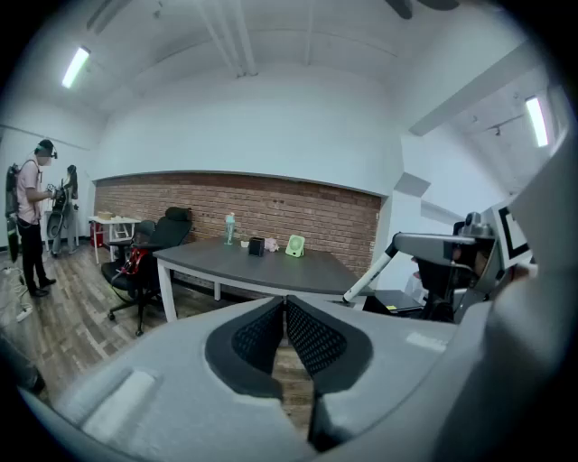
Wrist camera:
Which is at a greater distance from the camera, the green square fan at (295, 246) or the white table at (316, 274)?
green square fan
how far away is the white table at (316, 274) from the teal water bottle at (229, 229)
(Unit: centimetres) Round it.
81
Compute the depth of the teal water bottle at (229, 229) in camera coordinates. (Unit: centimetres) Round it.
112
